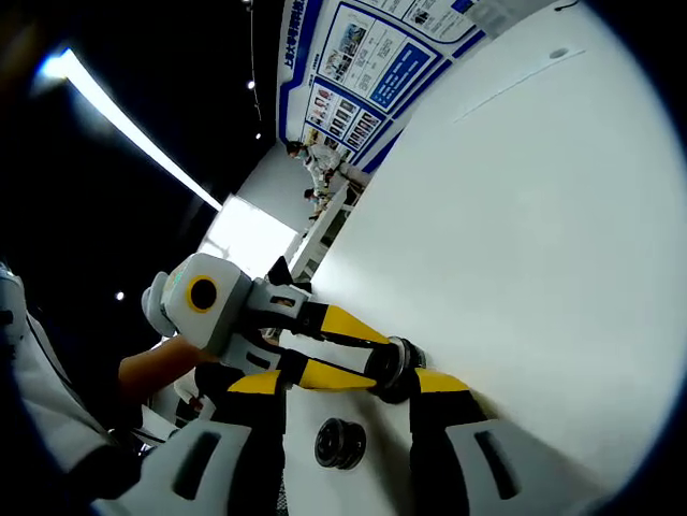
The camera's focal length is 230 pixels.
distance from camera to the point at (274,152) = 4.01 metres
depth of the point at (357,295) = 0.29 metres
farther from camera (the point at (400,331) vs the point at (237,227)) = The point at (237,227)
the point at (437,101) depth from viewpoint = 0.53 metres
